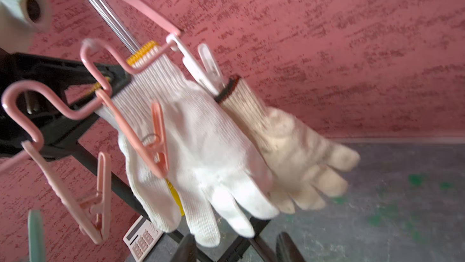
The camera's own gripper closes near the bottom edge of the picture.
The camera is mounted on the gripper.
Along the gripper's pointing direction, the white glove at (x=197, y=142) lies ahead of the fingertips by 0.105 m.
In the left-right direction, the white glove at (x=197, y=142) is displaced from the claw by 0.035 m to the left.
